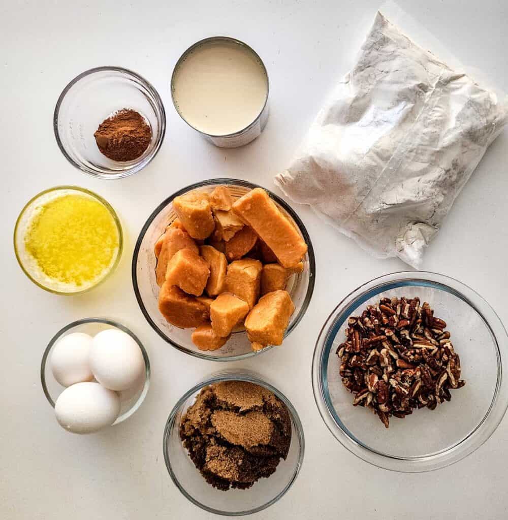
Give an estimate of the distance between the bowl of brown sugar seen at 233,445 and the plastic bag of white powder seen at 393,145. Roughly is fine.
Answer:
0.28 m
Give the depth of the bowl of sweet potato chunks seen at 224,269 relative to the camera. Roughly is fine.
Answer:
0.59 m
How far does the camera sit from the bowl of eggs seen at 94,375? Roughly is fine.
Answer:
0.63 m
